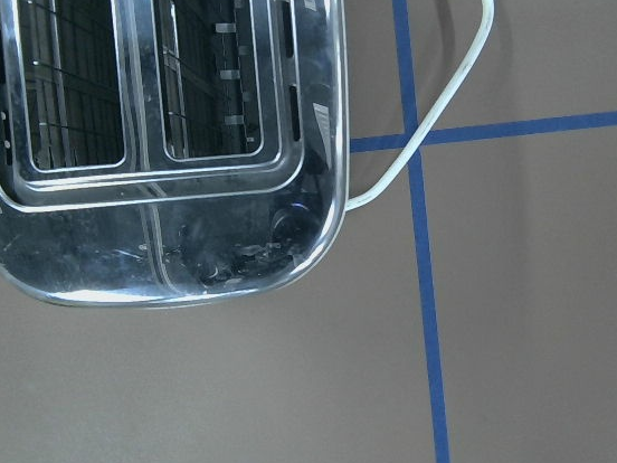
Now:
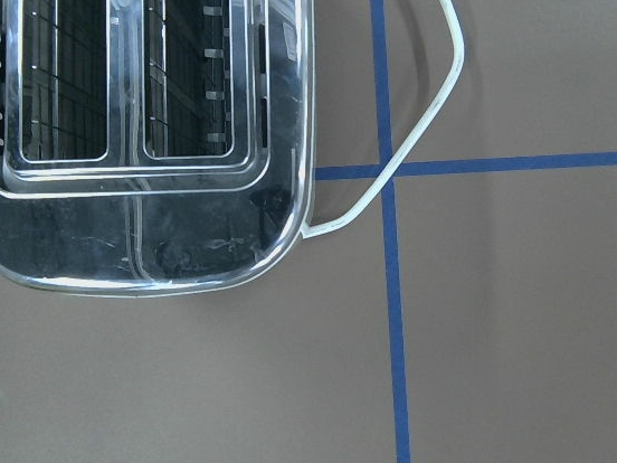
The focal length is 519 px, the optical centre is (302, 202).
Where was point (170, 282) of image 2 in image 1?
[204, 293]
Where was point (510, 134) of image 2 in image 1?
[543, 94]
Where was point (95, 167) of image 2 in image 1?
[113, 173]
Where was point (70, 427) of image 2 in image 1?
[104, 416]
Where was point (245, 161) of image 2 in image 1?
[277, 158]
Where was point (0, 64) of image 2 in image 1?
out of view
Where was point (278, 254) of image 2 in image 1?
[319, 254]
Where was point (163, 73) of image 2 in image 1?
[176, 59]
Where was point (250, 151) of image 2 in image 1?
[282, 147]
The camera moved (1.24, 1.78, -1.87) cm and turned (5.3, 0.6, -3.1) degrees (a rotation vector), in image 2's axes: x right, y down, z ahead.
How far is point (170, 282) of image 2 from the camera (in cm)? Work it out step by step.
In image 1: (204, 293)
Lens distortion: small
With the camera's turn undone = (204, 293) rotated by (-5.3, -0.6, 3.1) degrees = (190, 338)
Disparity in y = 338 − 282 = 56 px
Pixels from centre = 338 − 202 = 136 px
Depth = (focal length × move down − pixels from centre × move ahead) / disparity = (519 × 1.78 − 136 × (-1.87)) / 56 = (923.82 − (-254.32)) / 56 = 1178.14 / 56 = 21.0 cm
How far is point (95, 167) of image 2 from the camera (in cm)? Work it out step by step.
In image 1: (113, 173)
Lens distortion: small
With the camera's turn undone = (113, 173) rotated by (-5.3, -0.6, 3.1) degrees = (108, 211)
Disparity in y = 211 − 167 = 44 px
Pixels from centre = 211 − 202 = 9 px
Depth = (focal length × move down − pixels from centre × move ahead) / disparity = (519 × 1.78 − 9 × (-1.87)) / 44 = (923.82 − (-16.83)) / 44 = 940.65 / 44 = 21.4 cm
